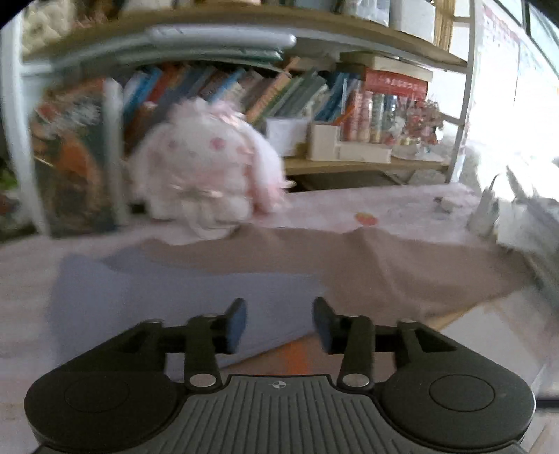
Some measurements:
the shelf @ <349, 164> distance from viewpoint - 49.0 cm.
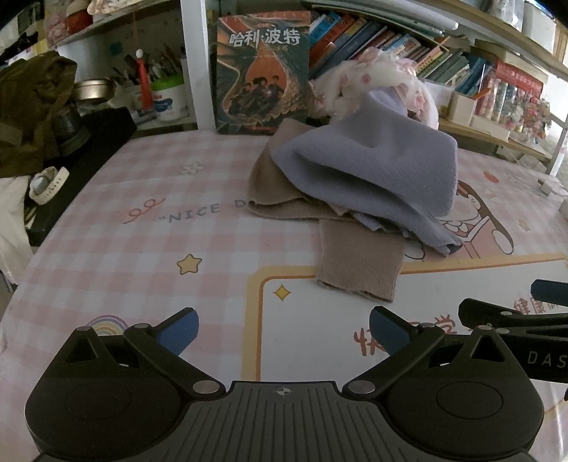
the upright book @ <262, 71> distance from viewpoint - 37.8 cm.
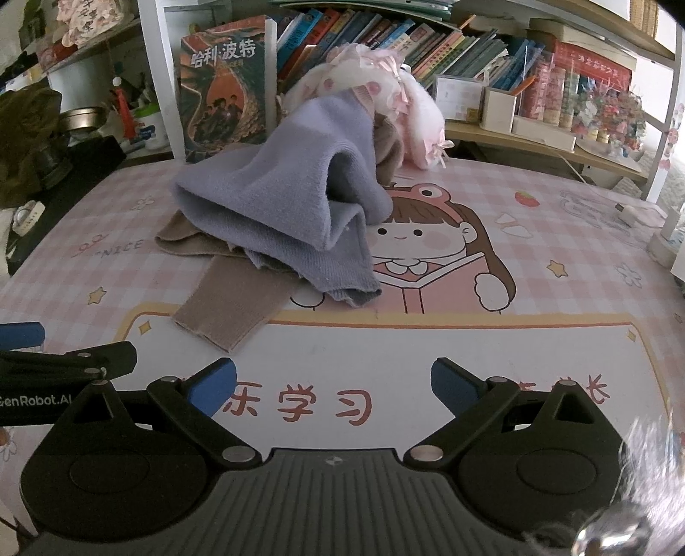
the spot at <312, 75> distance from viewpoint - 37.3 cm.
